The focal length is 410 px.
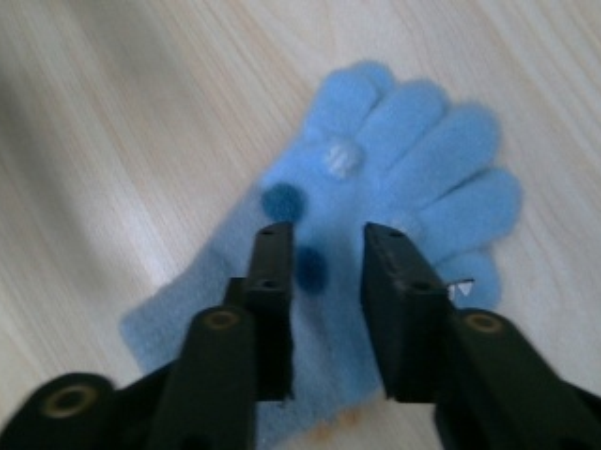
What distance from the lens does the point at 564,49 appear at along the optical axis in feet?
0.478

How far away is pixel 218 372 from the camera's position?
57 mm

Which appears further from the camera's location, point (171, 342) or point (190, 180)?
point (190, 180)

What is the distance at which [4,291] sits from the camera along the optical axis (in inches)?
6.01

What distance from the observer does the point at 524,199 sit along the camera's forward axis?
143 millimetres

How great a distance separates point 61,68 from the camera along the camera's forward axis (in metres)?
0.159

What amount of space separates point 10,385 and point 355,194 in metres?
0.147

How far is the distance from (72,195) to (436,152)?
135mm

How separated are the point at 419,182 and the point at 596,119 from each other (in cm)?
6.6

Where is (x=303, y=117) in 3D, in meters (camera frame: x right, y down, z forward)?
(0.001, -0.040, 0.150)

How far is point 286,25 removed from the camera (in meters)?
0.154

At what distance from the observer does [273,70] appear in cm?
15.3

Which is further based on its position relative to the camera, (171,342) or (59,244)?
(59,244)

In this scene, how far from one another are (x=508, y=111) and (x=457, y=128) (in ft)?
0.073

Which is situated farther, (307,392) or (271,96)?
(271,96)

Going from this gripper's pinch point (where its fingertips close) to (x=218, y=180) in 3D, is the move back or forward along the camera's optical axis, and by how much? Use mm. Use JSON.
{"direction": "forward", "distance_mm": 38}

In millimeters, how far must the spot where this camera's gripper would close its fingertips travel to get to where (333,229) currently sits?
18

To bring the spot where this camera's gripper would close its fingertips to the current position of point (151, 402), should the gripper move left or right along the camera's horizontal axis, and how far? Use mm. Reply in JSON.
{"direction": "left", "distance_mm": 28}

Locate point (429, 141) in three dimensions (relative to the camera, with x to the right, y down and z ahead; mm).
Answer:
(44, -28, 140)

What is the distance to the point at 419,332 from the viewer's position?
0.235ft

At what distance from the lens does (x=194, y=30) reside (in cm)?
15.6

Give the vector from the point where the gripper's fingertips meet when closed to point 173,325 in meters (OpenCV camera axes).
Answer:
(-0.041, 0.022, 0.004)

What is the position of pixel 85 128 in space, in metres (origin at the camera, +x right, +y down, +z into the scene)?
(-0.084, -0.038, 0.156)

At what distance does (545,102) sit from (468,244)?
5.8 cm
